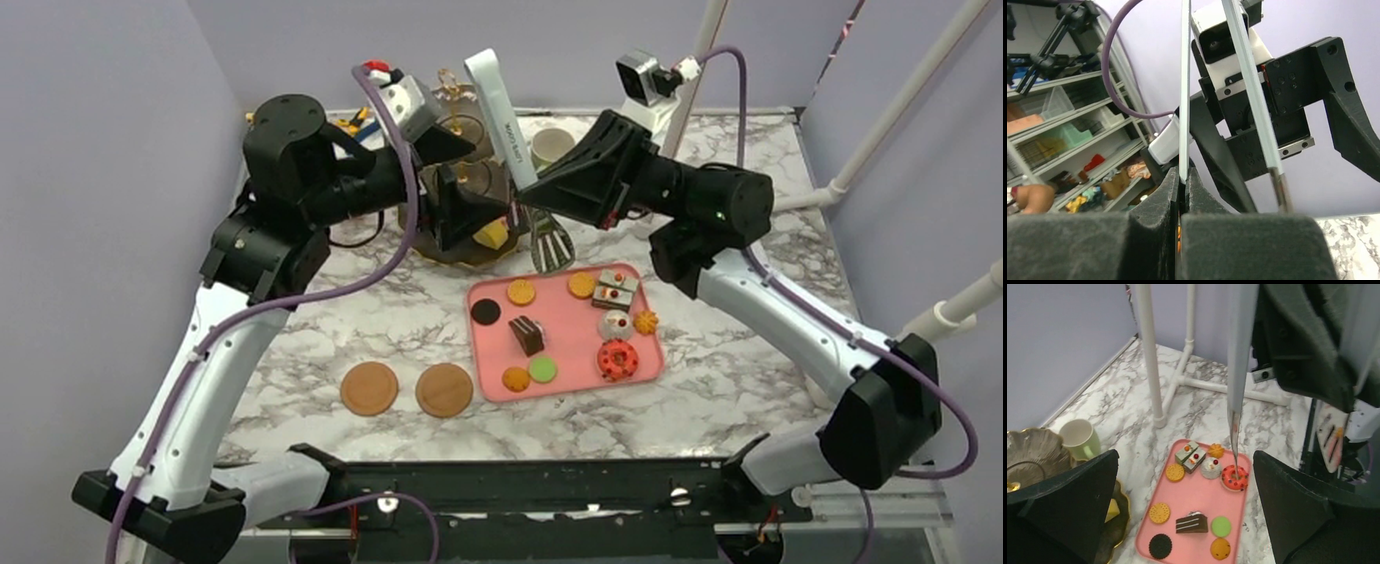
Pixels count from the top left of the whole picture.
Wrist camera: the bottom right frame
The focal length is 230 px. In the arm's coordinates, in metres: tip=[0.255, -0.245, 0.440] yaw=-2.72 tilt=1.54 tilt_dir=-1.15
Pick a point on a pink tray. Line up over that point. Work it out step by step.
Pink tray: pixel (1190, 503)
Going straight down, the gripper lands at: (1187, 558)
Offset right in the image ~ 0.005 m
Offset up in the image ~ 0.119 m
Image right, in the arm's axes = (cos(yaw), sin(yaw)) = (cos(-2.72), sin(-2.72)) = (-0.912, -0.409)
Image up, in the arm's axes = (-sin(yaw), cos(yaw)) = (0.409, -0.912)
Move = offset right * image right + offset up * image up = 0.005 * (-0.912, -0.409) + 0.119 * (0.409, -0.912) = (0.044, -0.111) m
Target = tip + move = (0.255, -0.245) + (0.044, -0.111) = (0.299, -0.356) m
Distance to move = sqrt(0.044**2 + (-0.111)**2) = 0.119 m
Already lined up (within 0.02 m)? 0.119 >= 0.02, so no
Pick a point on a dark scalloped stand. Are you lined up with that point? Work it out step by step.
Dark scalloped stand: pixel (1030, 453)
Going straight down, the gripper lands at: (1187, 558)
Offset right in the image ~ -0.242 m
Offset up in the image ~ 0.104 m
Image right, in the arm's axes = (cos(yaw), sin(yaw)) = (cos(-2.72), sin(-2.72)) = (-0.912, -0.409)
Image up, in the arm's axes = (-sin(yaw), cos(yaw)) = (0.409, -0.912)
Move = offset right * image right + offset up * image up = -0.242 * (-0.912, -0.409) + 0.104 * (0.409, -0.912) = (0.263, 0.004) m
Target = tip + move = (0.255, -0.245) + (0.263, 0.004) = (0.518, -0.241) m
Distance to move = sqrt(0.263**2 + 0.004**2) = 0.263 m
Lined up (within 0.02 m)? 0.263 >= 0.02, so no
